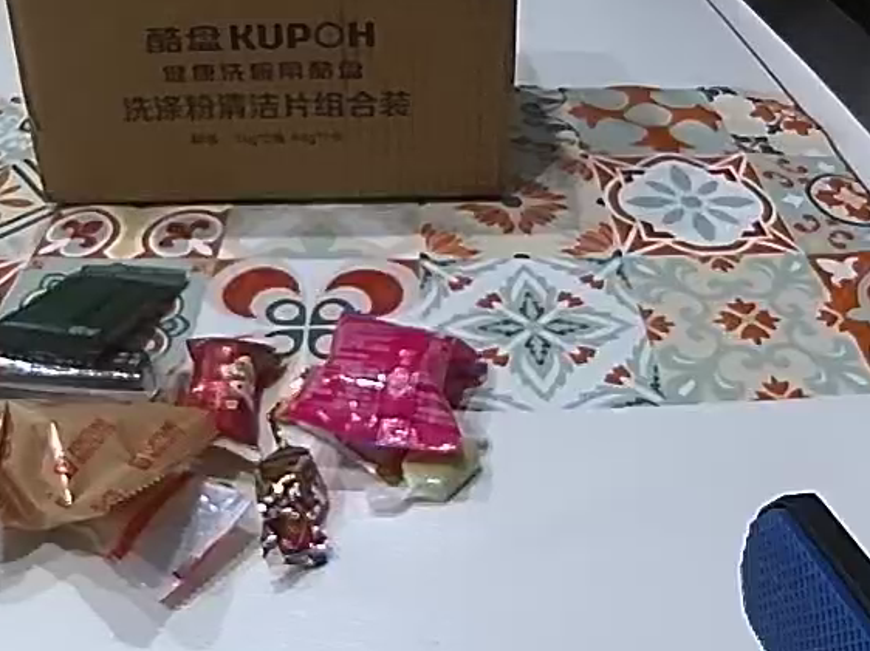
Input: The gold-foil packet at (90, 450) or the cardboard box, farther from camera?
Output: The cardboard box, by depth.
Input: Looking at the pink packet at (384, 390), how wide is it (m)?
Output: It measures about 0.051 m.
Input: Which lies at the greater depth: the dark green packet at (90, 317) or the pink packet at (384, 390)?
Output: The dark green packet, I'd say.
